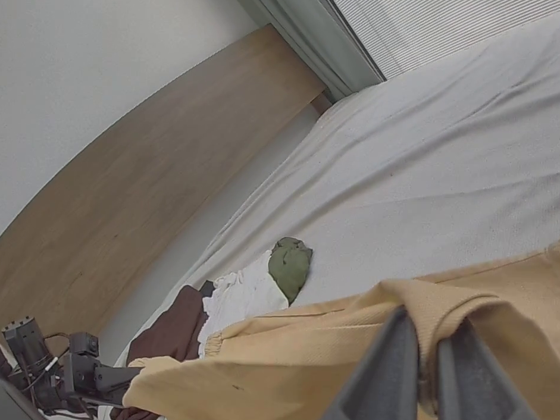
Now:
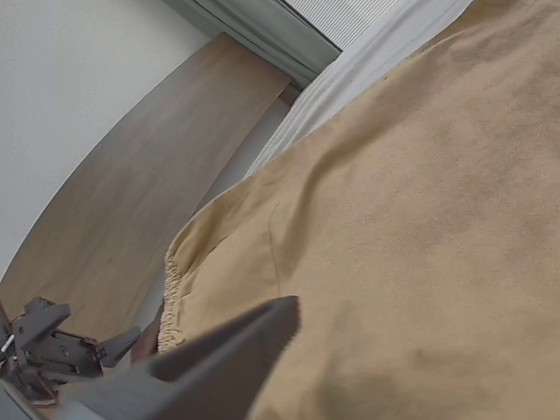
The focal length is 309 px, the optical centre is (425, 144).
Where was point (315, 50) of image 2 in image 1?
[353, 67]
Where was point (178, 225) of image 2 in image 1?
[187, 215]
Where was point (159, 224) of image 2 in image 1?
[169, 211]
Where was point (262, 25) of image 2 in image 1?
[312, 32]
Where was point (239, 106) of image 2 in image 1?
[270, 106]
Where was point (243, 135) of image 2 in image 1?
[267, 137]
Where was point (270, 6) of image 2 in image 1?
[324, 16]
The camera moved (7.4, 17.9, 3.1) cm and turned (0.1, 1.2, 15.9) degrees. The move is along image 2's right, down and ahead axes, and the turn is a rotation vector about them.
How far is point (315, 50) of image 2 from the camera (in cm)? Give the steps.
In image 1: (353, 67)
Lens distortion: too large to triangulate
Estimated depth ~ 122.1 cm
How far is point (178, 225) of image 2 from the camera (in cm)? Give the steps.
In image 1: (187, 215)
Lens distortion: too large to triangulate
Estimated depth ~ 76.7 cm
